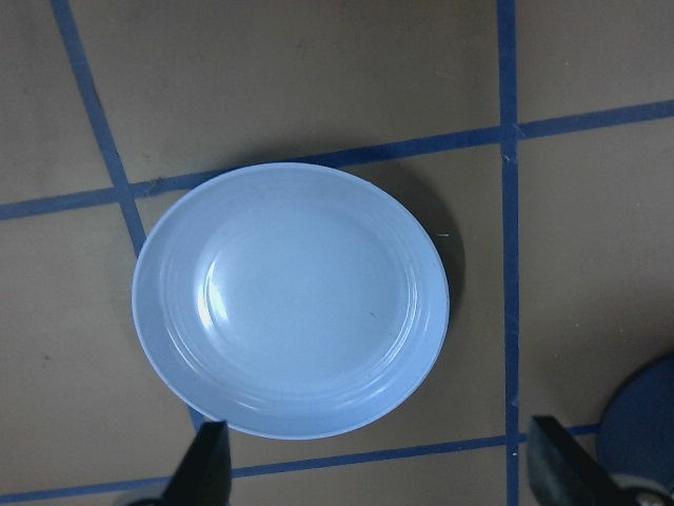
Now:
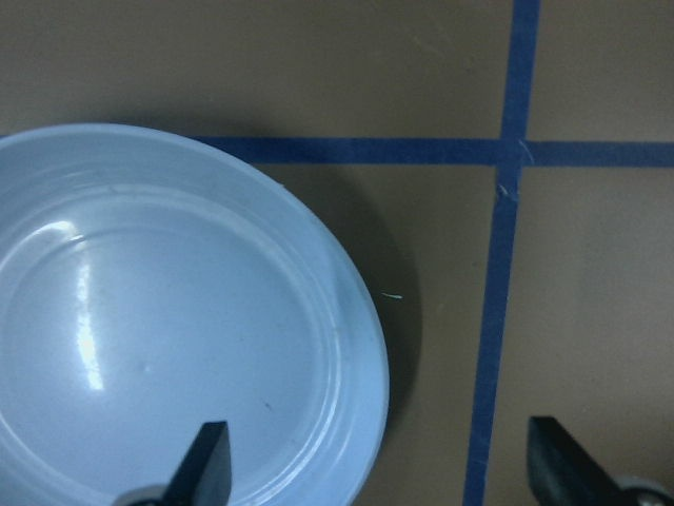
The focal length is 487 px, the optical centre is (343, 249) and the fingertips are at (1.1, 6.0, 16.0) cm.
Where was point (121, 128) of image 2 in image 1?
[268, 165]
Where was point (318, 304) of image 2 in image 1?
[396, 247]
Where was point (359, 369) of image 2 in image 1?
[428, 283]
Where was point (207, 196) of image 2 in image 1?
[321, 193]
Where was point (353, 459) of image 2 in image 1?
[431, 339]
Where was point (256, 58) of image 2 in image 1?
[338, 102]
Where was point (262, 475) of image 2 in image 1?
[374, 358]
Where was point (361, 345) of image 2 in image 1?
[428, 269]
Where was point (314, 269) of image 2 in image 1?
[392, 226]
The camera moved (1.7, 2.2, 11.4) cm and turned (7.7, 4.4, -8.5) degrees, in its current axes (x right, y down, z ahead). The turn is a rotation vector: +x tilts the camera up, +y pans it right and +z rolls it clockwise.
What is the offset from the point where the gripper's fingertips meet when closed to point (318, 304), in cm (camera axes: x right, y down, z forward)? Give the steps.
In image 1: (396, 247)
Lens distortion: small
Without the rotation = (396, 247) rotated by (-7.7, -4.4, 8.5) degrees = (354, 318)
Disparity in x = 354 − 318 = 36 px
Pixels from centre = 354 − 343 = 11 px
Depth = (focal length × move right − pixels from centre × move ahead) / disparity = (487 × 1.7 − 11 × 11.4) / 36 = (827.9 − 125.4) / 36 = 702.5 / 36 = 19.5 cm
Right of the camera = (x − centre x) × depth / focal length = (318 − 343) × 19.5 / 487 = -1.0 cm
Down from the camera = (y − centre y) × depth / focal length = (304 − 249) × 19.5 / 487 = 2.2 cm
Offset = (right, down, depth) − fingertips = (-1.0, 2.2, 19.5) − (1.1, 6.0, 16.0) = (-2.1, -3.8, 3.5) cm
Between the fingers? no
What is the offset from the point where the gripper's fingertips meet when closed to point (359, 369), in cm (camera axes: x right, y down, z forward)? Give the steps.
In image 1: (428, 283)
Lens distortion: small
Without the rotation = (428, 283) rotated by (-7.7, -4.4, 8.5) degrees = (380, 359)
Disparity in x = 380 − 359 = 21 px
Pixels from centre = 380 − 343 = 37 px
Depth = (focal length × move right − pixels from centre × move ahead) / disparity = (487 × 1.7 − 37 × 11.4) / 21 = (827.9 − 421.8) / 21 = 406.1 / 21 = 19.3 cm
Right of the camera = (x − centre x) × depth / focal length = (359 − 343) × 19.3 / 487 = 0.6 cm
Down from the camera = (y − centre y) × depth / focal length = (369 − 249) × 19.3 / 487 = 4.8 cm
Offset = (right, down, depth) − fingertips = (0.6, 4.8, 19.3) − (1.1, 6.0, 16.0) = (-0.5, -1.2, 3.3) cm
Between the fingers? no
